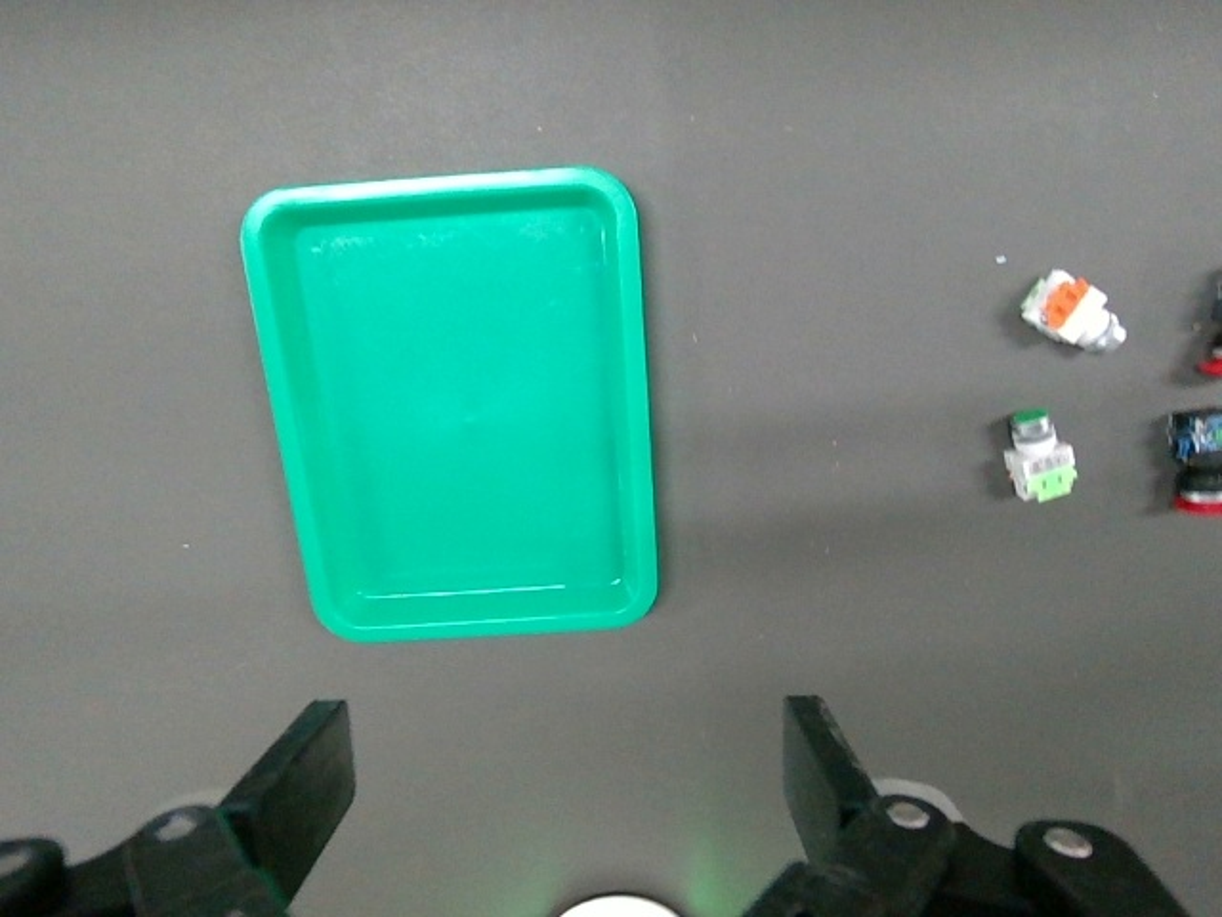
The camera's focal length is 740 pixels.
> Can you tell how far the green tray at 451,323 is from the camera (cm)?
Estimated at 52.9 cm.
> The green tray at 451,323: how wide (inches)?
That'd be about 10.3 in.
